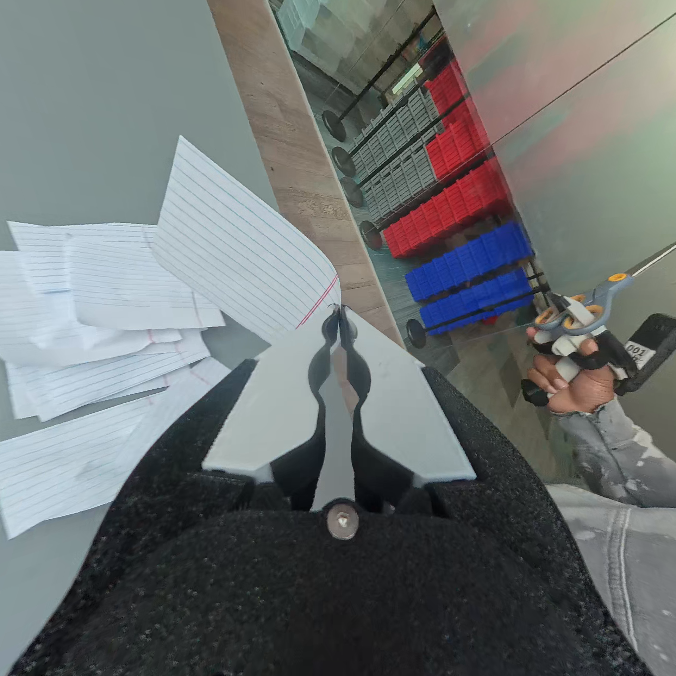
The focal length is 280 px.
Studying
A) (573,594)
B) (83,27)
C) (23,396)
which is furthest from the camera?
(83,27)

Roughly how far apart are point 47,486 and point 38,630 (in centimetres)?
9.2

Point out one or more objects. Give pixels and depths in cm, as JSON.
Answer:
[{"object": "lined sheet", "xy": [234, 249], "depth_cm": 14.6}, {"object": "paper scraps", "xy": [110, 329], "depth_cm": 26.0}, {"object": "grey worktop", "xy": [91, 110], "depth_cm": 31.5}]

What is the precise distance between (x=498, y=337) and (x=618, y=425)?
3525 mm

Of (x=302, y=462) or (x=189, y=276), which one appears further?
(x=189, y=276)

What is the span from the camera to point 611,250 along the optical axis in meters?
1.316

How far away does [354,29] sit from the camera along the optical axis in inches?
86.02

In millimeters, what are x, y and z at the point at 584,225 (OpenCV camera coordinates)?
(1178, -538, 1352)

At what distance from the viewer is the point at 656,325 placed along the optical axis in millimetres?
389

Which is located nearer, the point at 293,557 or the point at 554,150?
the point at 293,557

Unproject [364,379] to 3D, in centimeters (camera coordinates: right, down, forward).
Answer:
(0.9, 1.3, 9.3)

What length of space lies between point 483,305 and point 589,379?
1845mm

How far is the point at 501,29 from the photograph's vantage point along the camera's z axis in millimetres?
1357

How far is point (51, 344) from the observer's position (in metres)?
0.233

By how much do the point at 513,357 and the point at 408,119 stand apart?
3127 millimetres

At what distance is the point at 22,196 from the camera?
0.254 metres

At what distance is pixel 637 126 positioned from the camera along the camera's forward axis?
1173 mm

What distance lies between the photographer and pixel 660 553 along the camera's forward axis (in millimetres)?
255
